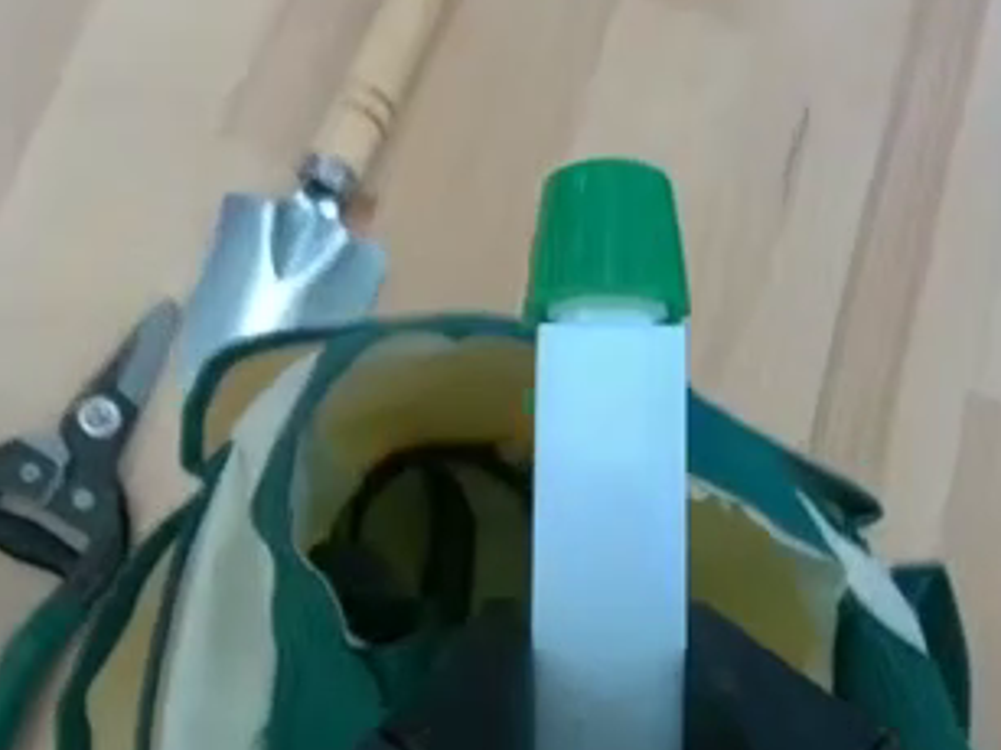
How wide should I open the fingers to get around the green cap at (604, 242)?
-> 1.4 cm
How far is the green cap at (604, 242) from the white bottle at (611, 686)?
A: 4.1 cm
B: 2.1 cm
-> A
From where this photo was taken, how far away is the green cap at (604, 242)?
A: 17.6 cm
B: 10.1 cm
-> B
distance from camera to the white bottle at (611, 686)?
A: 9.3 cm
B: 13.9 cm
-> A
